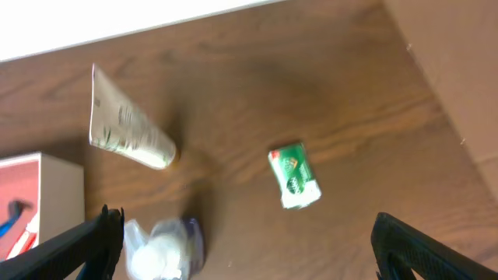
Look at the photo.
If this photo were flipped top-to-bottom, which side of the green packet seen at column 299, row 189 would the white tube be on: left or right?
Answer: left
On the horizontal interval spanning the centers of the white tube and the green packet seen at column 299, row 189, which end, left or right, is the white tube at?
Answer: left
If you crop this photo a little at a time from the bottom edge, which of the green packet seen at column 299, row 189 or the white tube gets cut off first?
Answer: the green packet
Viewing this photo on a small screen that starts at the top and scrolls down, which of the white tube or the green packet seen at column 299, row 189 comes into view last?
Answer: the green packet
